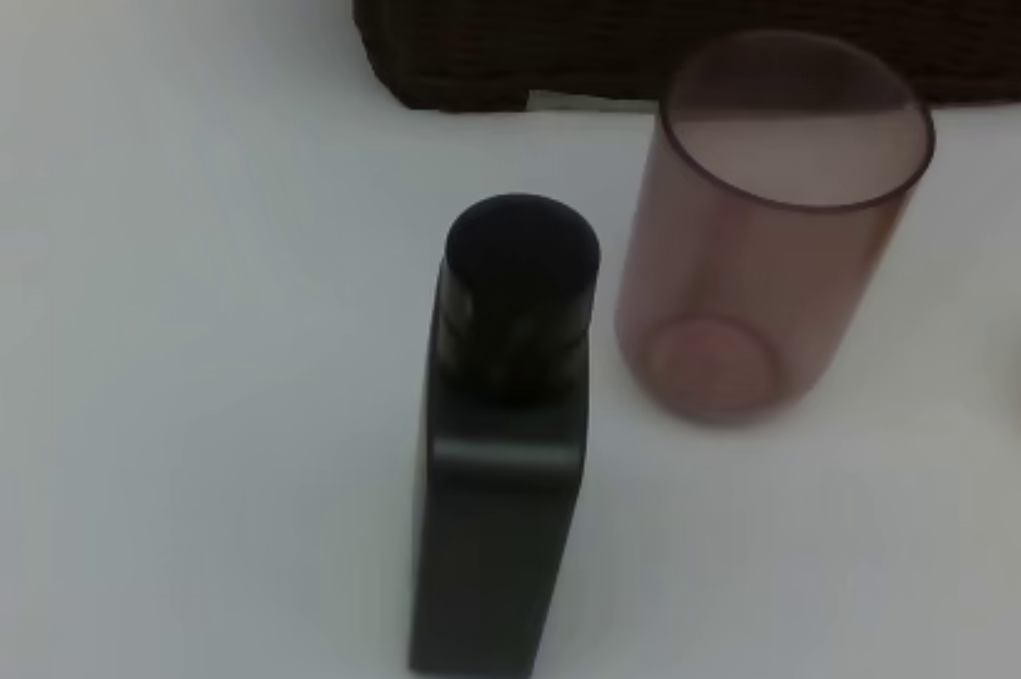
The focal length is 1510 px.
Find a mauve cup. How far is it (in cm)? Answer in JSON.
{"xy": [795, 143], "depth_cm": 40.0}
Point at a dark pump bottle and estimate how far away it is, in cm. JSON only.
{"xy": [505, 368], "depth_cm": 30.6}
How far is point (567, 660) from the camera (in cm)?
39.0
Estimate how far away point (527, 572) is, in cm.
34.0
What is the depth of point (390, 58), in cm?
48.8
